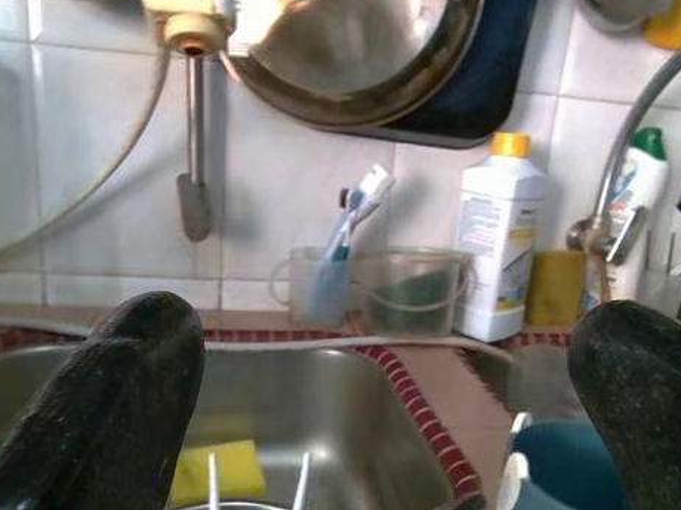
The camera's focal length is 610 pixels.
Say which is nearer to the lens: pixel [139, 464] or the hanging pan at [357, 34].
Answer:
The closer one is pixel [139, 464].
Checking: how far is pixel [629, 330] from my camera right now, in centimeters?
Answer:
About 8.9 centimeters from the camera.
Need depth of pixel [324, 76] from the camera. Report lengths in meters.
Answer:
0.590 meters from the camera.
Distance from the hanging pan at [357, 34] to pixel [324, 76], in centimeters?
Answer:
It's about 4.9 centimeters.
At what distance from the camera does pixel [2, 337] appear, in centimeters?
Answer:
Roughly 57.2 centimeters from the viewpoint.
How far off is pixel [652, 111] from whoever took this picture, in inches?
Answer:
Depth: 29.6 inches.
